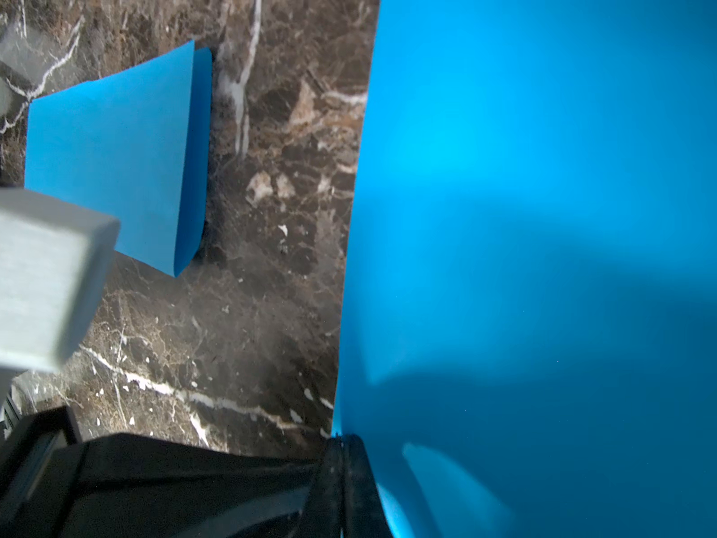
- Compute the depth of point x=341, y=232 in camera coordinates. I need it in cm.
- about 10.9 cm
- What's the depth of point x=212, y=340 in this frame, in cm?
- about 15.2 cm
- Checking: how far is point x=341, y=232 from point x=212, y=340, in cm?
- about 9.5 cm
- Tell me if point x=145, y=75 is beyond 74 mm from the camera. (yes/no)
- yes
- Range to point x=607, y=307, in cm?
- about 7.2 cm
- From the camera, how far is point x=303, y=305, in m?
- about 0.120 m
